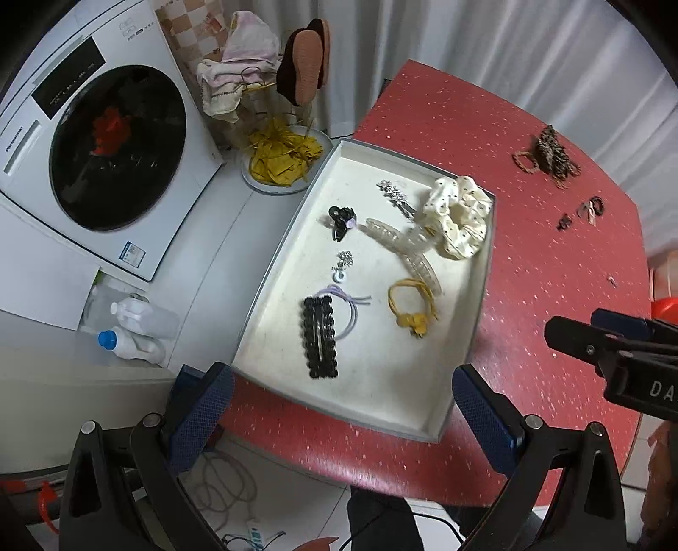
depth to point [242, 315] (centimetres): 83.7
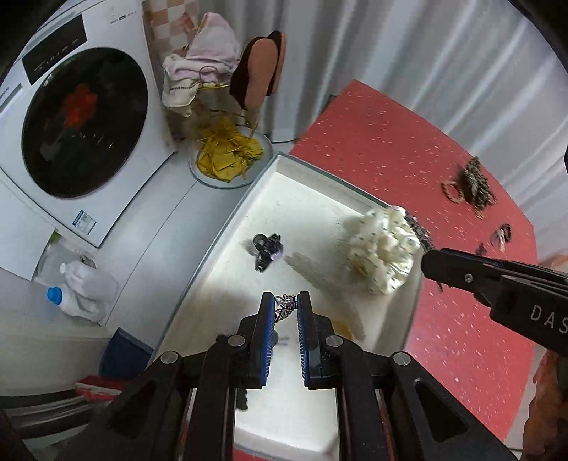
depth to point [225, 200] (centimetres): 88.6
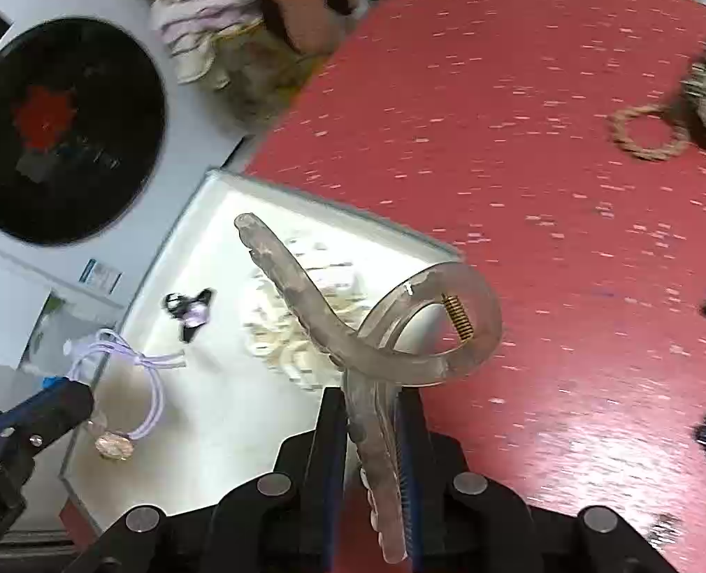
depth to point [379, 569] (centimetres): 21.2
